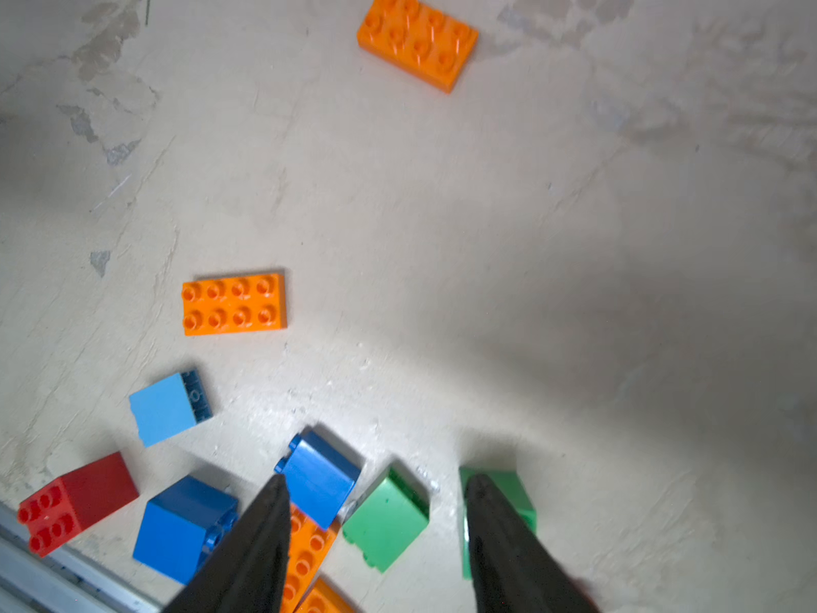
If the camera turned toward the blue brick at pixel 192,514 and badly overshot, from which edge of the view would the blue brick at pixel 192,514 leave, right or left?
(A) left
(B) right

B

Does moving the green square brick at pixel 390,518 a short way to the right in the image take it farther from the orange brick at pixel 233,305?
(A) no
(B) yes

B

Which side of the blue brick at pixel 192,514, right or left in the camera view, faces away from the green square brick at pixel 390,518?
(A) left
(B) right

A

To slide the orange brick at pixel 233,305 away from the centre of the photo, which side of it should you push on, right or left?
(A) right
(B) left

A

